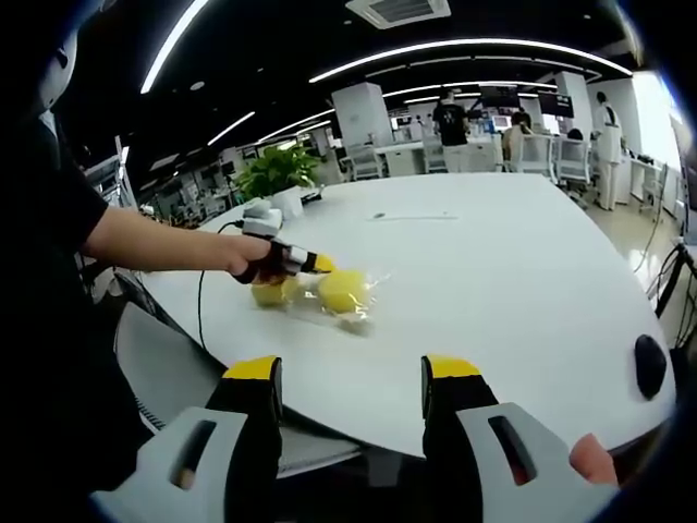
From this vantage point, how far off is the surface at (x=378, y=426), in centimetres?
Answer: Roughly 19.3 centimetres
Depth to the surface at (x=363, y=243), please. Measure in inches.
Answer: Roughly 22.8 inches
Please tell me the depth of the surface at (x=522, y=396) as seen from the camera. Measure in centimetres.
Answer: Roughly 16.2 centimetres
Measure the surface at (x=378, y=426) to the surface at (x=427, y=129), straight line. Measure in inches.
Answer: Roughly 229.0 inches
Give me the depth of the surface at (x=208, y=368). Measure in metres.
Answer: Roughly 0.313 metres
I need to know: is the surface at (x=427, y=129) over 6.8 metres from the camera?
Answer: No
